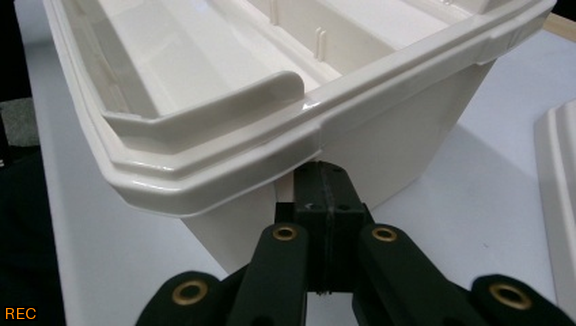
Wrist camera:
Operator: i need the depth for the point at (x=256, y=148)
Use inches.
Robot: 3.1
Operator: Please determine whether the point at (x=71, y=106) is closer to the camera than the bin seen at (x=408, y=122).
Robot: no
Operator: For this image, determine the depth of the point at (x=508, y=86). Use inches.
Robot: 10.7
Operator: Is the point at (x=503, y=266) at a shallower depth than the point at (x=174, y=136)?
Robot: no
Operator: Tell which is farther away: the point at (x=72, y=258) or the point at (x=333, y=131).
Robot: point at (x=72, y=258)
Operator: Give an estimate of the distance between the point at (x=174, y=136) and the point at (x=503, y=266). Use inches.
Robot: 8.1
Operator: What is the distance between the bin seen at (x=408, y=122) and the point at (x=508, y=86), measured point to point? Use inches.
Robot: 8.0
